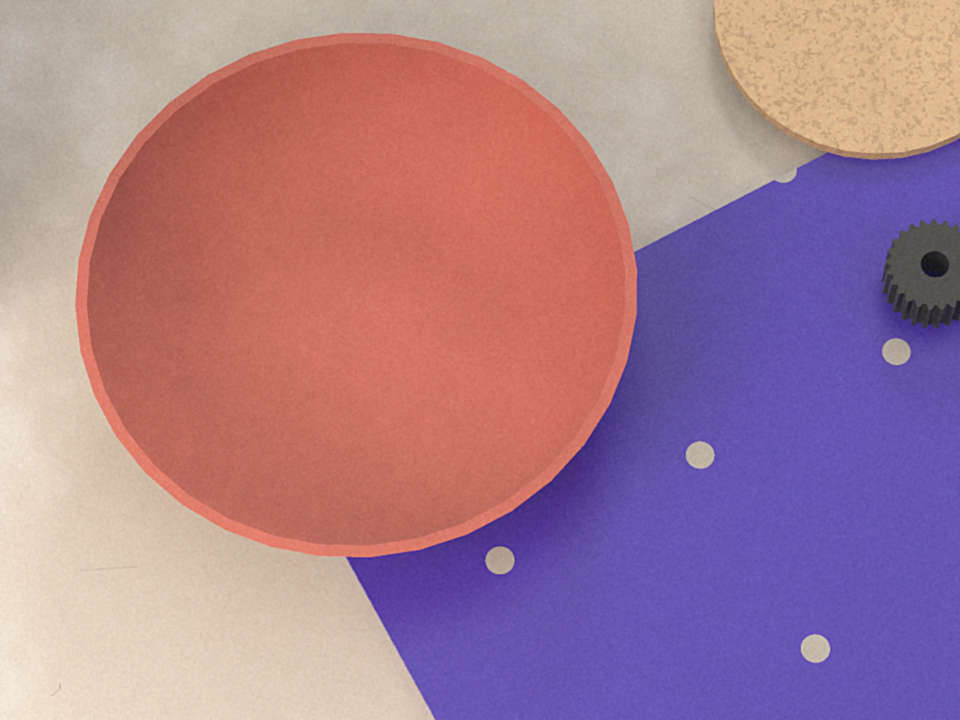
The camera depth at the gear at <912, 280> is 34.9 inches.
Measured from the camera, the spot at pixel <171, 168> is 35.2 inches away.
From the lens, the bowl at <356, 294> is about 35.5 inches away.
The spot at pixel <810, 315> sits 35.4 inches from the camera.
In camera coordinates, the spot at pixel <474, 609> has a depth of 34.4 inches.
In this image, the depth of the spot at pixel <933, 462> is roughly 34.8 inches.
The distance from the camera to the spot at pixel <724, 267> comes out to 35.6 inches.
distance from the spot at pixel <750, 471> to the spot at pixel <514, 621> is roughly 2.9 inches
